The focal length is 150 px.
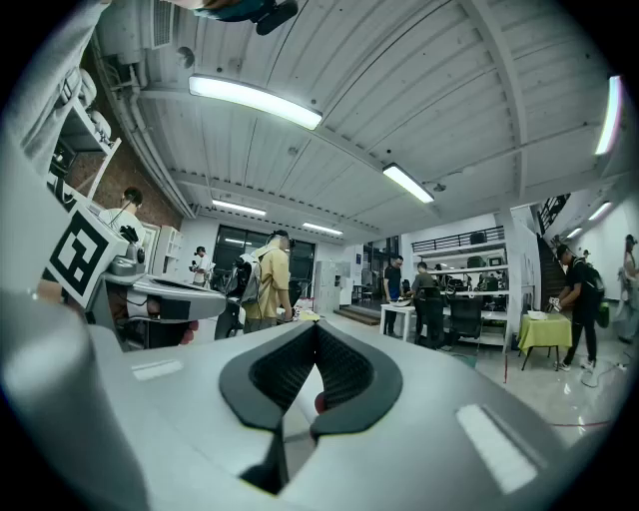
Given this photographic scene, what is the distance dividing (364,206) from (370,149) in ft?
5.39

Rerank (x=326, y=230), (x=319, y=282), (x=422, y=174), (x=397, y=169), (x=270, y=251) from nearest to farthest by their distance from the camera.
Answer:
(x=270, y=251)
(x=397, y=169)
(x=422, y=174)
(x=326, y=230)
(x=319, y=282)

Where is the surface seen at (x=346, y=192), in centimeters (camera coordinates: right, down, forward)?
(57.4, -114.5, 285.9)

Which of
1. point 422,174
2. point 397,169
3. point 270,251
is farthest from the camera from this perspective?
point 422,174

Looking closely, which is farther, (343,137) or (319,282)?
(319,282)

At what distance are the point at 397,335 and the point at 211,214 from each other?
19.604 feet

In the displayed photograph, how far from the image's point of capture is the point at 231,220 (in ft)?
14.11

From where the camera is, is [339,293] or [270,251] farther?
[339,293]

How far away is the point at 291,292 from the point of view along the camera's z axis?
7.899 feet

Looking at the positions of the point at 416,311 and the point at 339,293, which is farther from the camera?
the point at 339,293

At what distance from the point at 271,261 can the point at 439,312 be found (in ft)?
6.62

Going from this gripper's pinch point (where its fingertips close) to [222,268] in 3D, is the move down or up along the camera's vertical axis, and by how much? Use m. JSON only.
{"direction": "down", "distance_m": 0.562}

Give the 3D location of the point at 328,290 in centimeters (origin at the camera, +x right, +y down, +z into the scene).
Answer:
(38.1, 147.2, 517.8)

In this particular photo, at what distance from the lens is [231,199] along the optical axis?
3.35 m

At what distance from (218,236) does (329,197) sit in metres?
3.65

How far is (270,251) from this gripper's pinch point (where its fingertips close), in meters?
1.24

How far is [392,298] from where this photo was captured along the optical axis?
2722mm

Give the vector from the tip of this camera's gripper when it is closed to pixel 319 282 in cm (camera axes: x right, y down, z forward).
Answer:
(3.5, 110.6, 497.7)

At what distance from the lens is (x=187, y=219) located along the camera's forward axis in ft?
12.02

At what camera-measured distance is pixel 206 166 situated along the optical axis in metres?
2.10

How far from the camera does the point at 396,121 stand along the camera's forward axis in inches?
50.46

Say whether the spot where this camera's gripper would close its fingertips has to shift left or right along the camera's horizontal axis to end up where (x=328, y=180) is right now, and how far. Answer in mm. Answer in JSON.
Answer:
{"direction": "right", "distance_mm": 202}

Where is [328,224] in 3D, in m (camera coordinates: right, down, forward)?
(0.337, -0.793, 4.635)

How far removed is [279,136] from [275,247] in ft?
4.98

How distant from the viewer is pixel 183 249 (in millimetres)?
3553

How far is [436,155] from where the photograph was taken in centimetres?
158.4

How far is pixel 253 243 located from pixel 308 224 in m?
2.20
